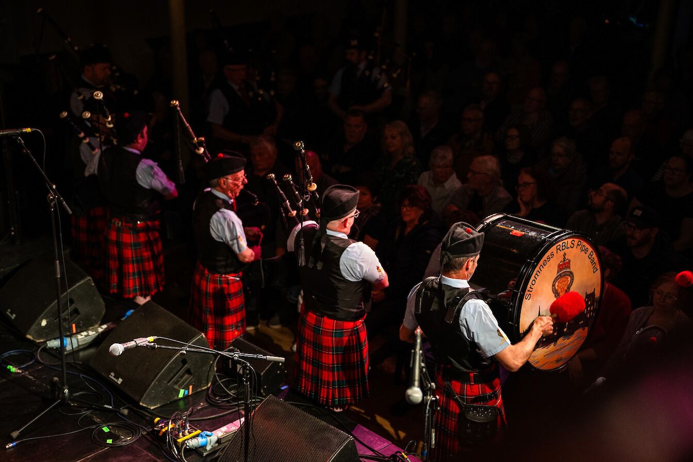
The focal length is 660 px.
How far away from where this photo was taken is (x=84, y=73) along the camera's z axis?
622cm

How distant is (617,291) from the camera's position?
372 centimetres

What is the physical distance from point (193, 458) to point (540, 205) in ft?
8.90

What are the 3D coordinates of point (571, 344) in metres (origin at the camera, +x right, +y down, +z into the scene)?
(1.14, 0.58, 3.34)

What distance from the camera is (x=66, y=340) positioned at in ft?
14.4

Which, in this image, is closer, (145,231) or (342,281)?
(342,281)

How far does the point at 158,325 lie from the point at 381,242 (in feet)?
5.57

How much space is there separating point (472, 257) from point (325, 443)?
3.47 ft

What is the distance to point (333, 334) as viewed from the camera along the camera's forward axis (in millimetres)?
3695

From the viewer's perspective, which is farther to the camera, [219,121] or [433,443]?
[219,121]

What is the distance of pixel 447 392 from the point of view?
314 cm

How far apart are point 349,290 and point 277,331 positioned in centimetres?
177

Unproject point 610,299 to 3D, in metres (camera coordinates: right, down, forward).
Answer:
(1.49, 0.39, 3.71)

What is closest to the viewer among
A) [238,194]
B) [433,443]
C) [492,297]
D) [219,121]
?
[433,443]

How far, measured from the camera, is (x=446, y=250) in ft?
9.31

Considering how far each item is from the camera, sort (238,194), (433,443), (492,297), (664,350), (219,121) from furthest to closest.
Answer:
(219,121)
(238,194)
(492,297)
(433,443)
(664,350)

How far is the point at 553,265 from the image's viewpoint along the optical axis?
307cm

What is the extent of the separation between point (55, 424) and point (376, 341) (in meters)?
2.28

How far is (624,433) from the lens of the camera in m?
1.05

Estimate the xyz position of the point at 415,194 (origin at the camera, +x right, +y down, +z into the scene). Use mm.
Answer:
(468, -245, 4434)

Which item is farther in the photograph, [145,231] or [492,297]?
[145,231]

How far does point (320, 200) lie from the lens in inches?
173

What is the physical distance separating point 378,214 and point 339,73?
239 cm
